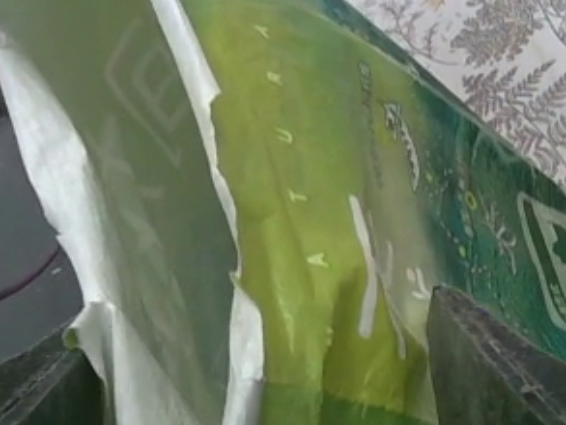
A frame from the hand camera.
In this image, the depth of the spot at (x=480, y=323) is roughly 0.120 m.
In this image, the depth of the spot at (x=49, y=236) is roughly 0.607 m.
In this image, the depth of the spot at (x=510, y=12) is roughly 0.452 m.
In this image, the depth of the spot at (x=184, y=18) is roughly 0.130 m.
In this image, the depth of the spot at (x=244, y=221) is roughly 0.117 m.
